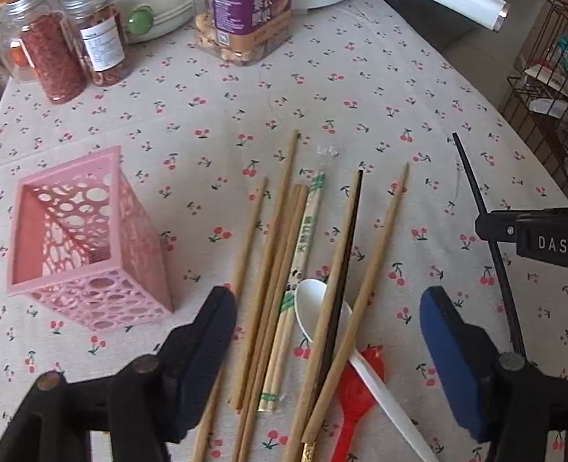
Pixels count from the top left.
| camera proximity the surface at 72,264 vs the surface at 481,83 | surface at 72,264 |
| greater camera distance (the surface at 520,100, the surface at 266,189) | surface at 520,100 |
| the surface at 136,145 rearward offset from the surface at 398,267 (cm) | 5.7 |
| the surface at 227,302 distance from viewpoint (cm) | 11.4 |
